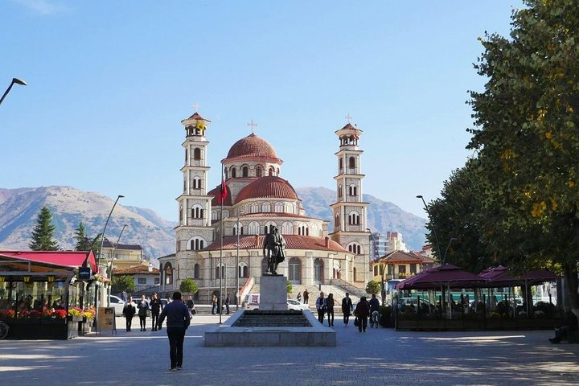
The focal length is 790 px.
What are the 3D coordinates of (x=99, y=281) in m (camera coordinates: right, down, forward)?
(-8.04, 3.72, 33.44)

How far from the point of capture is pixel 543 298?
2379 inches

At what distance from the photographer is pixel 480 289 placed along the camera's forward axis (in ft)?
140

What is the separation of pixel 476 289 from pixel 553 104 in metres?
25.6

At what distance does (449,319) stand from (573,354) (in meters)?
14.0

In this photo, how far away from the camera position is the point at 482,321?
108 ft

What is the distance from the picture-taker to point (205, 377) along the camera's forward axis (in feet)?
46.7

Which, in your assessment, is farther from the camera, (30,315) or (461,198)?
(461,198)

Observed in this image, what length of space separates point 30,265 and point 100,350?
5785 millimetres

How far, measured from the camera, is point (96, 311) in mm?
31969

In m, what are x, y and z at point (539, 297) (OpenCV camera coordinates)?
(19.11, 7.94, 60.34)

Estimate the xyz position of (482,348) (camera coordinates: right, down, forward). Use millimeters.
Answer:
(5383, 4331, 22016)

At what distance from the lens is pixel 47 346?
23.2 metres

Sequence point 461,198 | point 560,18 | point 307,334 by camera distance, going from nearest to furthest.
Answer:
point 560,18, point 307,334, point 461,198

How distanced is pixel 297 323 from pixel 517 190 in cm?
1275

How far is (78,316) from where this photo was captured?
28578mm

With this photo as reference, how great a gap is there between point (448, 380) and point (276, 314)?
16.5 m

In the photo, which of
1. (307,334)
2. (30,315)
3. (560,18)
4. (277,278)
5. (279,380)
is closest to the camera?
(279,380)

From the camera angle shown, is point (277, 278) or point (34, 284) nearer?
point (34, 284)

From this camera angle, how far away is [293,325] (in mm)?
28172

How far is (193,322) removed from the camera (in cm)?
4522

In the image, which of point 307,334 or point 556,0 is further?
point 307,334

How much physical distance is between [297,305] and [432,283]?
64.7 ft
